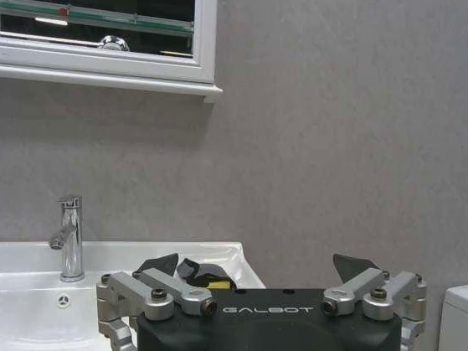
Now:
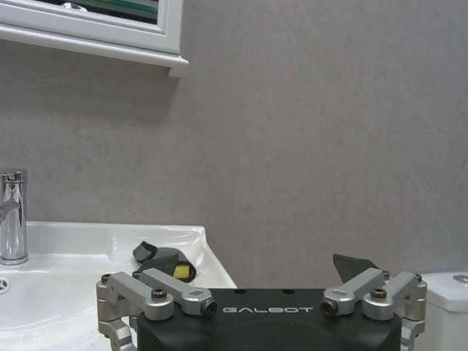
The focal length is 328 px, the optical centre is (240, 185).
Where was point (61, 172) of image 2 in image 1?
[110, 195]
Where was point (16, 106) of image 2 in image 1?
[70, 139]
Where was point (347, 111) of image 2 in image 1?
[376, 125]
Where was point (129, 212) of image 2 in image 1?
[171, 230]
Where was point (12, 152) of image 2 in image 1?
[68, 180]
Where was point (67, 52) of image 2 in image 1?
[113, 87]
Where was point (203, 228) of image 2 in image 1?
[240, 244]
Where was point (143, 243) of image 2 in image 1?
[185, 260]
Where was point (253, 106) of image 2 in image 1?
[284, 126]
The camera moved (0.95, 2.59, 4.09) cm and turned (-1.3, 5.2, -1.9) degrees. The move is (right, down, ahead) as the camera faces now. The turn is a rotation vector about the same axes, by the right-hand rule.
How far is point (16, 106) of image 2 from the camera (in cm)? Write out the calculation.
Same point in image 1: (70, 139)
Lens distortion: small
Corrected for the turn = (70, 139) rotated by (1.3, -5.2, 1.9) degrees = (31, 122)
Disparity in y = 122 - 106 = 16 px
Pixels from centre = 122 - 185 = -63 px
Depth = (focal length * move down - pixels from centre * move ahead) / disparity = (328 * 2.59 - (-63) * 4.09) / 16 = (849.52 - (-257.67)) / 16 = 1107.19 / 16 = 69.2 cm
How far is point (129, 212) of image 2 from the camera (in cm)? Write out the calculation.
Same point in image 1: (171, 230)
Lens distortion: small
Corrected for the turn = (171, 230) rotated by (1.3, -5.2, 1.9) degrees = (138, 221)
Disparity in x = 138 - 129 = 9 px, too small to triangulate
Depth by eye: about 79.0 cm
